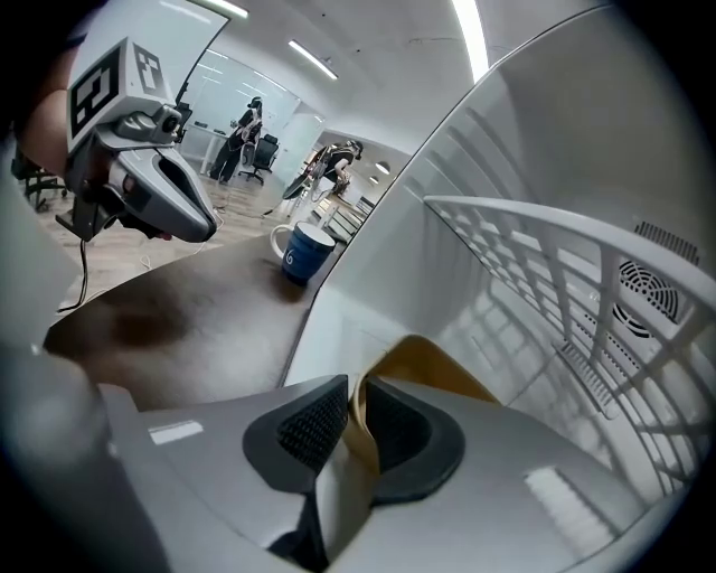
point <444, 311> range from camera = 243 millimetres
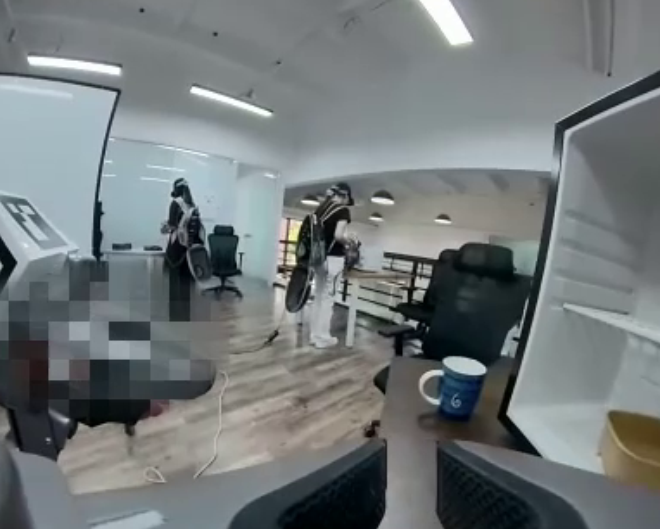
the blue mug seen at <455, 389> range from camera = 337 millimetres
